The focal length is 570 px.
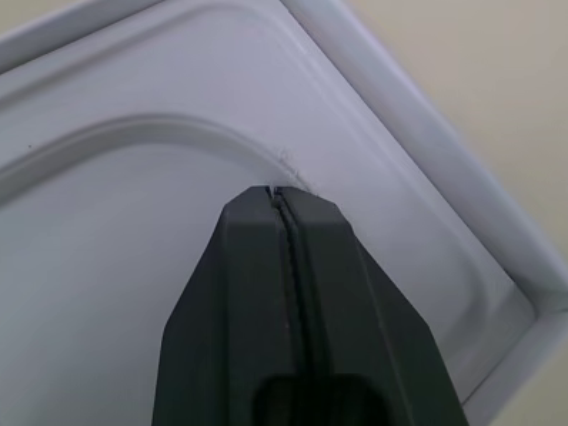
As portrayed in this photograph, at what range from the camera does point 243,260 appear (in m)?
0.070

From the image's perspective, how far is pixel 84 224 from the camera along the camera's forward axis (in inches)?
3.66

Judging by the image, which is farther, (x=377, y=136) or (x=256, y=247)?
(x=377, y=136)

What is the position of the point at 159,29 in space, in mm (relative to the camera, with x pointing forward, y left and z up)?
(106, 24, 36)

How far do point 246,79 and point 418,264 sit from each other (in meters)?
0.047

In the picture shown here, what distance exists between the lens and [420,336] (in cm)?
6.8

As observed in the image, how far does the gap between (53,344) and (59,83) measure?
1.79 inches

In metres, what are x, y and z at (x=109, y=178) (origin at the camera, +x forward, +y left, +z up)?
(0.096, 0.031, 0.006)

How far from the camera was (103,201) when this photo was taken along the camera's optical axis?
95mm

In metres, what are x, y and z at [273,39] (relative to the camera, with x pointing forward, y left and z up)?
(0.113, 0.002, 0.036)

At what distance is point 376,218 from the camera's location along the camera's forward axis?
0.104 metres

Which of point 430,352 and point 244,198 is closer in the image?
point 430,352

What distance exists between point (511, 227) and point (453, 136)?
0.76 inches

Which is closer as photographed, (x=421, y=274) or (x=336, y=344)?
(x=336, y=344)

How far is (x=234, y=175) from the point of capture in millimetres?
103

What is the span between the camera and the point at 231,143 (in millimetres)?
104

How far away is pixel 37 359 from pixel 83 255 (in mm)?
18

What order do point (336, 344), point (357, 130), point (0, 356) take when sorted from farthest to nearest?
1. point (357, 130)
2. point (0, 356)
3. point (336, 344)

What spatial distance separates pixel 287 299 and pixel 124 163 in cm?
4.6

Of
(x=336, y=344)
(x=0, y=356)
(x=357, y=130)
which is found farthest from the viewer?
(x=357, y=130)

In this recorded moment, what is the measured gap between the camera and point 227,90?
0.107 m

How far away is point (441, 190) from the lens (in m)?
0.109

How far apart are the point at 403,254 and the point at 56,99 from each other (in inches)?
2.65
